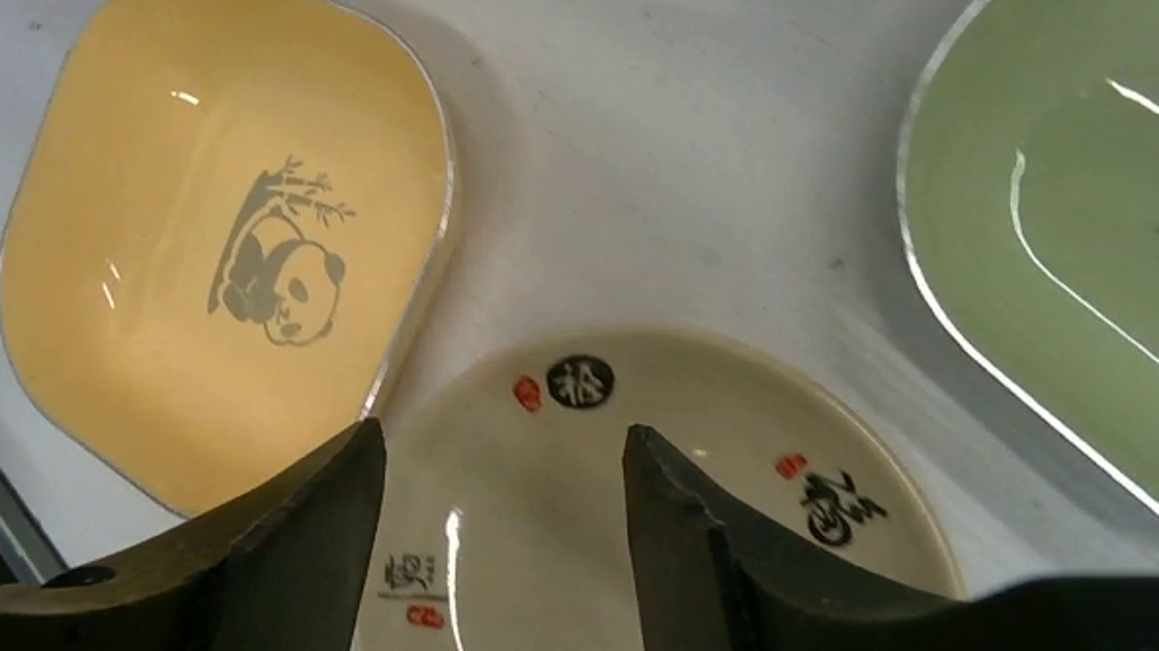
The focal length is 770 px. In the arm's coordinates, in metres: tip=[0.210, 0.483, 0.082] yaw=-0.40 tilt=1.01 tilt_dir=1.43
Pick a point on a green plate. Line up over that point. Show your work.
Green plate: pixel (1030, 131)
Spot straight below the gripper: (586, 438)
Error right in the picture ≈ 0.104 m
Error up in the picture ≈ 0.071 m
Picture right, in the arm's axes = (cos(yaw), sin(yaw)) = (cos(-0.40), sin(-0.40)) = (0.921, -0.389)
Picture up, in the arm's axes = (-sin(yaw), cos(yaw)) = (0.389, 0.921)
Move = error right × picture right + error up × picture up = 0.104 × (0.921, -0.389) + 0.071 × (0.389, 0.921) = (0.123, 0.025) m
Target = tip + move = (0.210, 0.483) + (0.123, 0.025) = (0.333, 0.508) m
Distance to move = √(0.123² + 0.025²) = 0.126 m
Lined up before the move (within 0.02 m)? 0.126 ≥ 0.02, so no
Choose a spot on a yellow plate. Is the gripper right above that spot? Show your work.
Yellow plate: pixel (227, 239)
Spot straight below the gripper: (586, 438)
Error right in the picture ≈ -0.122 m
Error up in the picture ≈ 0.062 m
Picture right, in the arm's axes = (cos(yaw), sin(yaw)) = (cos(-0.40), sin(-0.40)) = (0.921, -0.389)
Picture up, in the arm's axes = (-sin(yaw), cos(yaw)) = (0.389, 0.921)
Move = error right × picture right + error up × picture up = -0.122 × (0.921, -0.389) + 0.062 × (0.389, 0.921) = (-0.088, 0.105) m
Target = tip + move = (0.210, 0.483) + (-0.088, 0.105) = (0.122, 0.588) m
Distance to move = √((-0.088)² + 0.105²) = 0.137 m
Lined up (within 0.02 m)? 0.137 ≥ 0.02, so no
